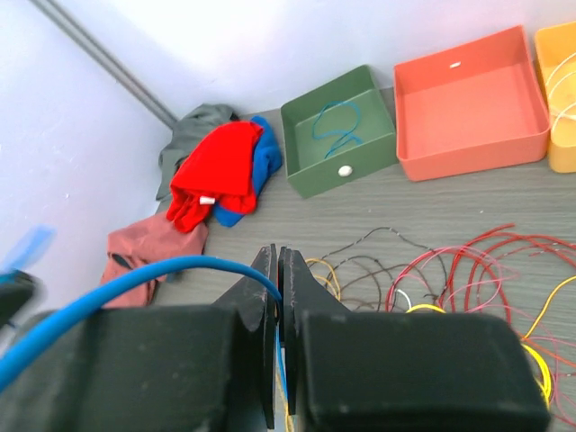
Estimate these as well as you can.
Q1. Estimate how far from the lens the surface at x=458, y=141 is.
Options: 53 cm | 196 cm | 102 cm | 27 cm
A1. 53 cm

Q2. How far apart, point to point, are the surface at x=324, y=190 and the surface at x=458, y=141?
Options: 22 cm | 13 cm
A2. 22 cm

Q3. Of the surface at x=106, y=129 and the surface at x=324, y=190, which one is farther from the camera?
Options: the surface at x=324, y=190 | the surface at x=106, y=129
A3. the surface at x=106, y=129

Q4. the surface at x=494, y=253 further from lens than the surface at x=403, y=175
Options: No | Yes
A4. No

